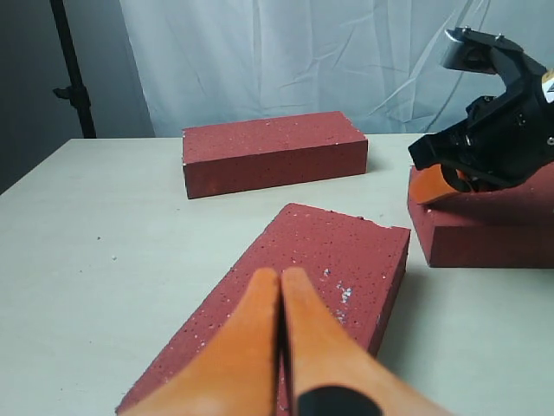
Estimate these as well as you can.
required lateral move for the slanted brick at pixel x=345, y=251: right
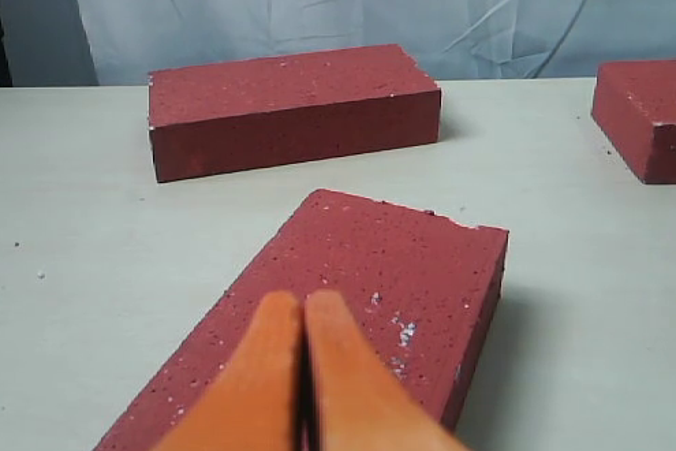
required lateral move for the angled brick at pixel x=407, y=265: right
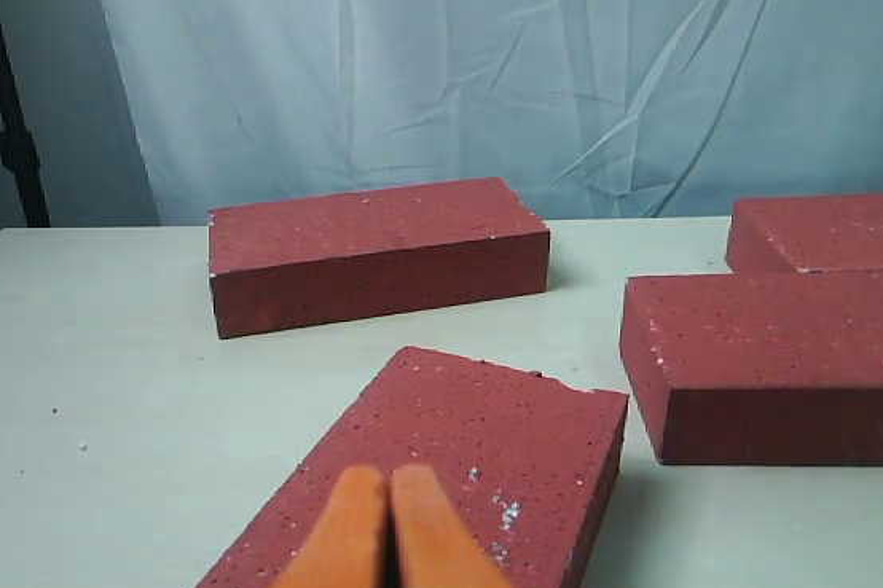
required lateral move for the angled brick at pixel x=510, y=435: right
